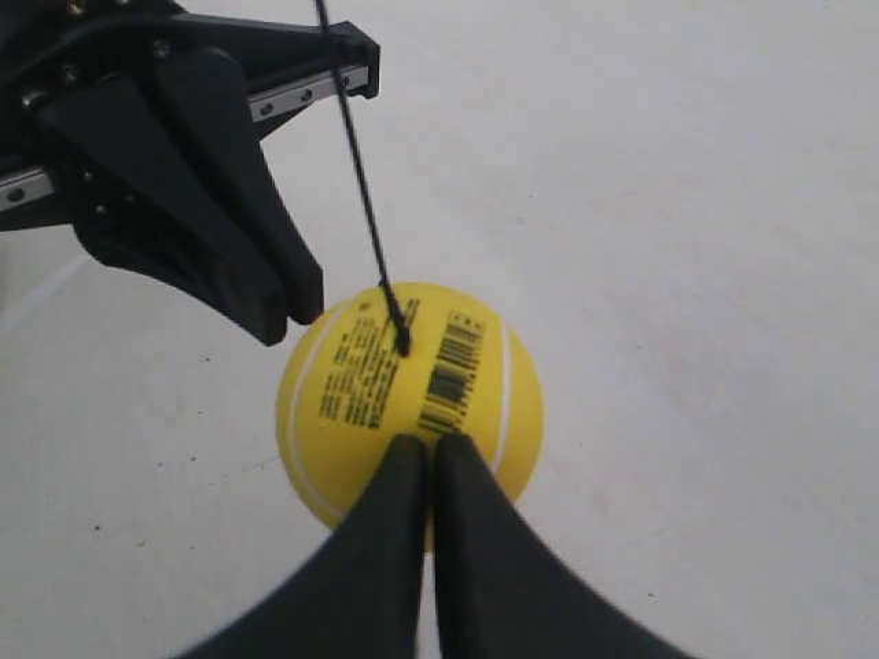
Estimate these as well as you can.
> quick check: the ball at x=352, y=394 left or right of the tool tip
Left.
